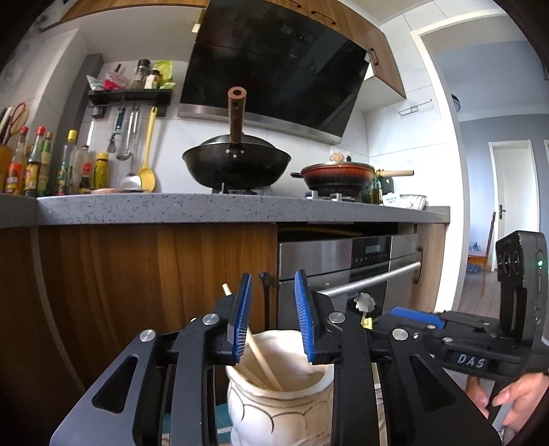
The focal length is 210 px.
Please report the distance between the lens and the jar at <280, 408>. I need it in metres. approximately 0.101 meters
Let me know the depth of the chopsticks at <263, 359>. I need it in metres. approximately 0.145 meters
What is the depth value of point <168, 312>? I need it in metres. approximately 0.311 meters
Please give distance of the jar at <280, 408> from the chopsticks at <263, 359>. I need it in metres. approximately 0.048 meters
